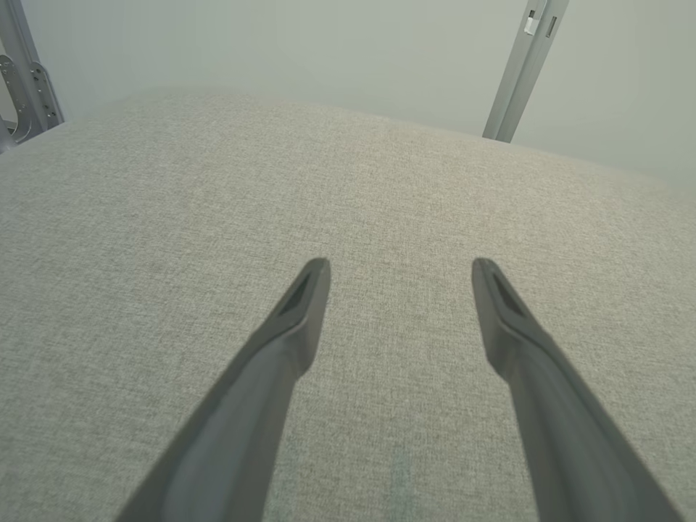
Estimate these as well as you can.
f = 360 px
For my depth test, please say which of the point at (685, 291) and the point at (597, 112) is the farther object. point at (597, 112)
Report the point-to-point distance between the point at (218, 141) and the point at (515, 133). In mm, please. 656
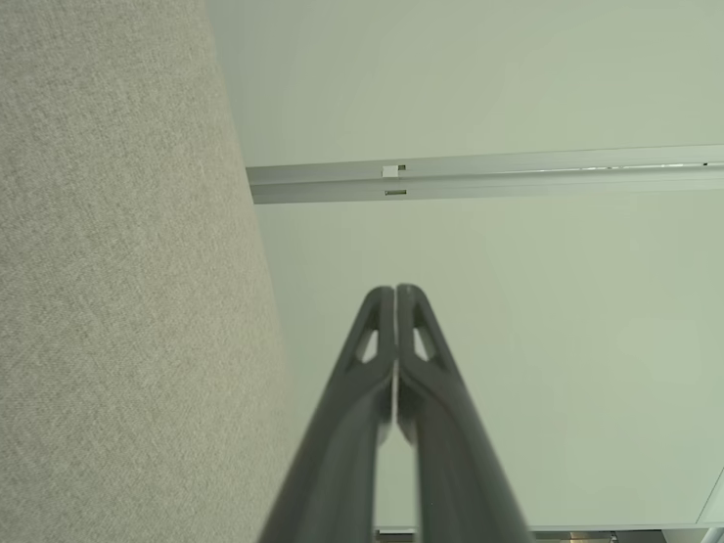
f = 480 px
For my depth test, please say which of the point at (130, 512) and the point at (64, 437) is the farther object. point at (130, 512)
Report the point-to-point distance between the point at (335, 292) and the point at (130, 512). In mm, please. 646
